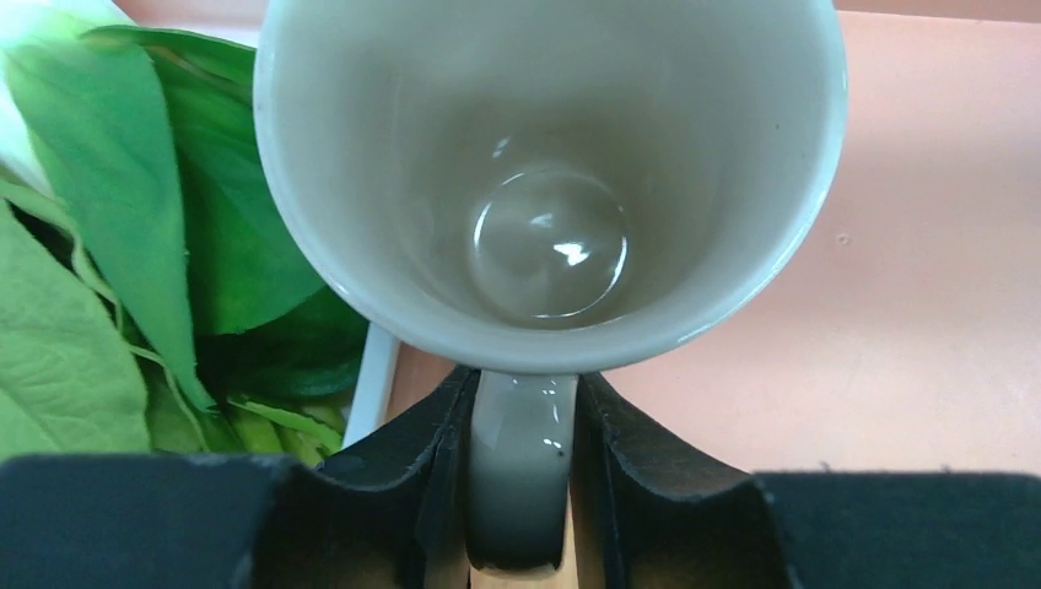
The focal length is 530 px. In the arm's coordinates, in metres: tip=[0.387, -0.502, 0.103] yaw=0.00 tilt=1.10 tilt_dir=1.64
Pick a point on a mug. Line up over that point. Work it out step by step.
Mug: at (550, 184)
Going straight down, the gripper lands at: (525, 361)
Error right in the picture ≈ 0.006 m
Error up in the picture ≈ 0.058 m
Picture right, in the arm's axes = (cos(yaw), sin(yaw)) = (cos(0.00), sin(0.00)) = (1.000, 0.000)
Picture up, in the arm's axes = (-sin(yaw), cos(yaw)) = (0.000, 1.000)
Move = error right × picture right + error up × picture up = 0.006 × (1.000, 0.000) + 0.058 × (0.000, 1.000) = (0.006, 0.058) m
Target = tip + move = (0.387, -0.502) + (0.006, 0.058) = (0.393, -0.444) m
Distance to move = √(0.006² + 0.058²) = 0.058 m
Lined up already (within 0.02 m)? 0.058 ≥ 0.02, so no
